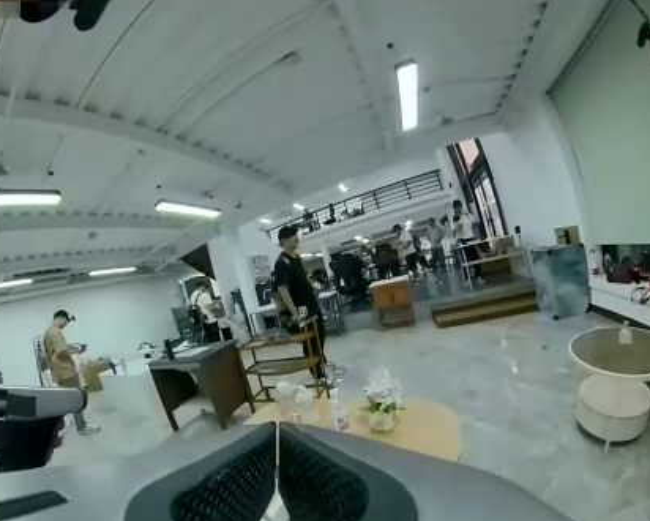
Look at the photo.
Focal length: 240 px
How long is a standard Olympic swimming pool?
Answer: 50 metres
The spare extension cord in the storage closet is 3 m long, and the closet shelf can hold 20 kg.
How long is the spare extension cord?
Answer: 3 m
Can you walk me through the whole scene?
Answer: This is a large, bright indoor workspace with white walls, a pale floor and long ceiling lights. Several people stand around the room, among desks, a shelved cart and other furniture, and a railing runs along an upper level at the back. In the foreground, white flowers sit on a light wooden tabletop behind the dark gripper.
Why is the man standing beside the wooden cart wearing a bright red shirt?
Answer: His shirt is actually black, not bright red.
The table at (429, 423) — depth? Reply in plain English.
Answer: The table at (429, 423) sits about 0.76 m away.
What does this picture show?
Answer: It shows a wide, tilted view of an open workshop or office-like room with people standing among tables and equipment, seen from just behind a dark gripper.
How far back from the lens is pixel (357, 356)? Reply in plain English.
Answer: The camera is 2.89 m from pixel (357, 356).
